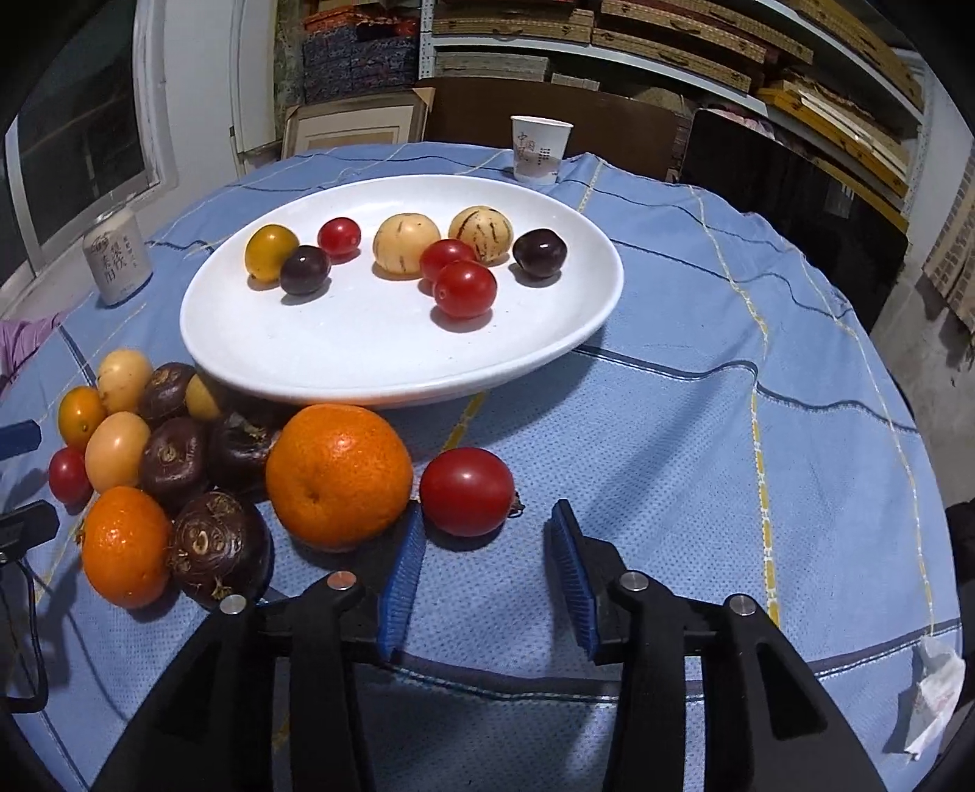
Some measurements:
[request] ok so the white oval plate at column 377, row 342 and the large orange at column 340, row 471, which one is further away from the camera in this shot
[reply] the white oval plate
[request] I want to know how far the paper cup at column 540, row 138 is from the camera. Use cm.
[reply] 34.0 centimetres
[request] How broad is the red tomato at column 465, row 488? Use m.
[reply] 0.030 metres
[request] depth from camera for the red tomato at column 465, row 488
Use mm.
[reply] 109 millimetres
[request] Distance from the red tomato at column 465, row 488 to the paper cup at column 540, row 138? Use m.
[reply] 0.414 metres
